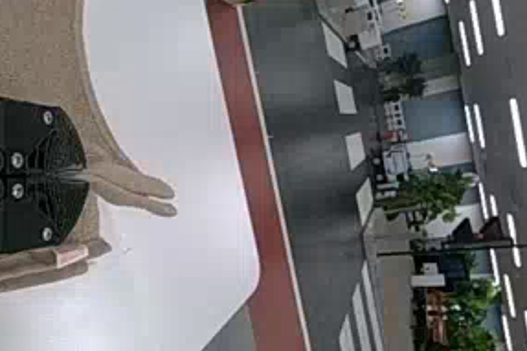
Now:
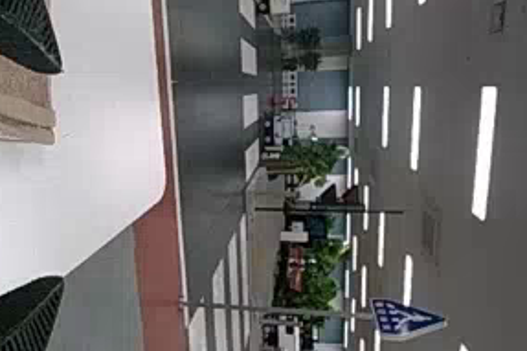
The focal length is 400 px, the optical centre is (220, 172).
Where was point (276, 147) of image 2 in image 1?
[390, 184]
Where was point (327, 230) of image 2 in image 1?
[469, 270]
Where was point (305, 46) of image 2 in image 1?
[405, 74]
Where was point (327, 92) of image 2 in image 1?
[440, 117]
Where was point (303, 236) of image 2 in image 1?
[440, 279]
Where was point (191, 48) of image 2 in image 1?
[282, 100]
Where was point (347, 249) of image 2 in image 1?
[499, 290]
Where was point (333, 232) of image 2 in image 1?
[476, 271]
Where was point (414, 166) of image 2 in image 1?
out of view
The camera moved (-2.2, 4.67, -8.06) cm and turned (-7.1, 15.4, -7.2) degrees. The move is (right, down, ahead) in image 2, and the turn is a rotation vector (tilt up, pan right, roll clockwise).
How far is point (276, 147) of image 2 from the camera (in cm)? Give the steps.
Same point in image 1: (390, 184)
Lens distortion: small
Corrected for the turn = (390, 184) rotated by (7.1, -15.4, 7.2) degrees = (274, 148)
Shift in x = 274 − 276 = -2 px, too small to triangulate
Depth ≈ 957.8 cm
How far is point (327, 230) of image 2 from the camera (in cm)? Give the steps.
Same point in image 1: (469, 270)
Lens distortion: small
Corrected for the turn = (469, 270) rotated by (7.1, -15.4, 7.2) degrees = (326, 231)
Shift in x = 326 − 327 = -1 px, too small to triangulate
Depth ≈ 1351.4 cm
